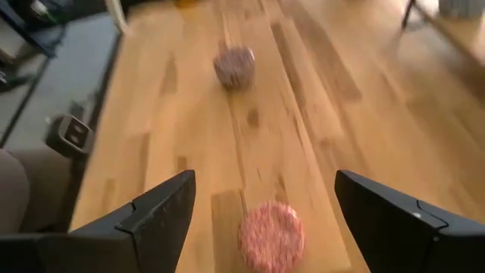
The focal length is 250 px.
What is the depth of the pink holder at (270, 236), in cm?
22.3
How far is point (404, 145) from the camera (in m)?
0.29
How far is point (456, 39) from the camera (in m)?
0.30
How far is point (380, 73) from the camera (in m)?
0.35
